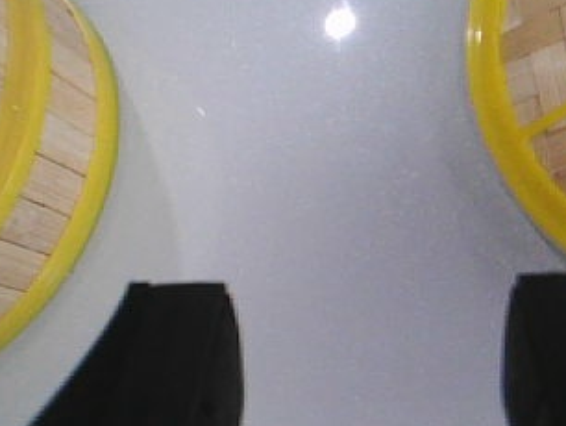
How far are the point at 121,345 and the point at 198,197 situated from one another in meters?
0.310

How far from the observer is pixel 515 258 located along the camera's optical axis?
35.2 cm

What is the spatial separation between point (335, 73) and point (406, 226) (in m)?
0.078

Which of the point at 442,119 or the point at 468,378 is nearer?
the point at 468,378

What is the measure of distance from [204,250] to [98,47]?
0.114 meters

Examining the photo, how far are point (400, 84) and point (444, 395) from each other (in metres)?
0.128

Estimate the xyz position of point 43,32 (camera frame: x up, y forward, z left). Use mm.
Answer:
(75, 383, 100)

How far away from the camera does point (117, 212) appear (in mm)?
417

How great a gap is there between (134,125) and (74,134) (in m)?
0.038

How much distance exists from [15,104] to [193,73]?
0.091m

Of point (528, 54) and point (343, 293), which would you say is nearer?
point (528, 54)

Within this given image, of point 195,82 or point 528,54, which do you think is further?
point 195,82

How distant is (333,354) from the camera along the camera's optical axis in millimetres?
366

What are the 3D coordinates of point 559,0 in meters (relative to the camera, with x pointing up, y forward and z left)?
(0.082, 0.342, -0.107)

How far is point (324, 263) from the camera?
0.377 metres

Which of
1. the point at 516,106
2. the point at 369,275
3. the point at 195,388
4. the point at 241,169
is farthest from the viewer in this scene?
the point at 241,169

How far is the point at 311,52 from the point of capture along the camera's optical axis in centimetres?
40.4

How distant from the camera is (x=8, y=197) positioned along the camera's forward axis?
1.201 feet

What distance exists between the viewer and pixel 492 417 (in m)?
0.340

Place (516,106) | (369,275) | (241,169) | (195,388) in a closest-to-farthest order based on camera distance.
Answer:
(195,388)
(516,106)
(369,275)
(241,169)

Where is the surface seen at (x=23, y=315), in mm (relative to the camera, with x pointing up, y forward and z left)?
(-42, 406, 109)

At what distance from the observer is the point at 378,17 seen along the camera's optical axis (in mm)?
398

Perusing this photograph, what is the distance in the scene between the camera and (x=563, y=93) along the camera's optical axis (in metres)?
0.333
